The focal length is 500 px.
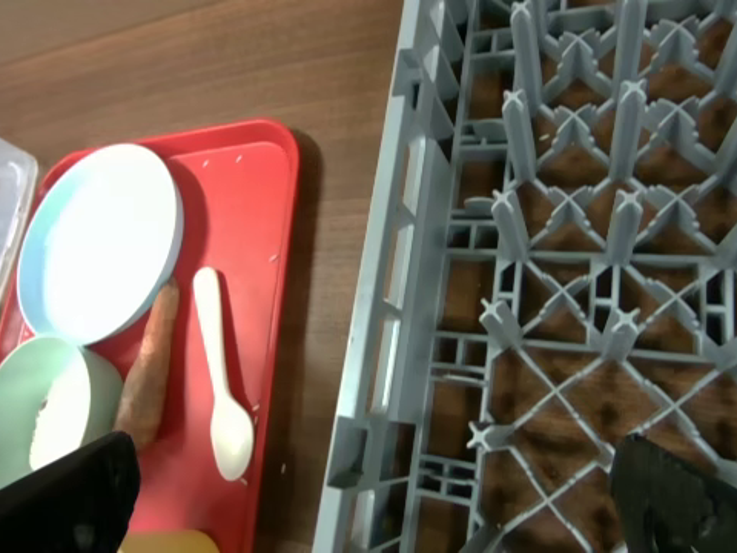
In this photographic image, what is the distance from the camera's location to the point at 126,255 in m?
0.43

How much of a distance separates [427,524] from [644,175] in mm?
240

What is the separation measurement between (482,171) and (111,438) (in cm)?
28.8

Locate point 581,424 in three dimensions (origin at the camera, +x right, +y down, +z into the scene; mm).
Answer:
(115, 80, 266)

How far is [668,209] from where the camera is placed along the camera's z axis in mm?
258

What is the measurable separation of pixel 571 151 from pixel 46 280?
457 mm

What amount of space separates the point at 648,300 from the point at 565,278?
0.145ft

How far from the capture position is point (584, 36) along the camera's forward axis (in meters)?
0.31

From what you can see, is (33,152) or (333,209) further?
(33,152)

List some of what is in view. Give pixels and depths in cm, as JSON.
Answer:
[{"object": "blue plate", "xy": [103, 238], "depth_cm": 44.7}]

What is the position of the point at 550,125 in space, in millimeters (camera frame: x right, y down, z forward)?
(117, -97, 316)

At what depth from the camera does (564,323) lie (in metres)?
0.28

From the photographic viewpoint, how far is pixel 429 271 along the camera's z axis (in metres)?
0.29

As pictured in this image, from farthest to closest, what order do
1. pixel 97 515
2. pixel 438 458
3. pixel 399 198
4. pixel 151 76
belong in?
pixel 151 76 → pixel 438 458 → pixel 399 198 → pixel 97 515

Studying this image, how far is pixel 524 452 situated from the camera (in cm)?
27.5

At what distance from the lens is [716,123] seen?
282 millimetres

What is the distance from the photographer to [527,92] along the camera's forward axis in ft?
1.00

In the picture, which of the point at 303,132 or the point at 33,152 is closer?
the point at 303,132
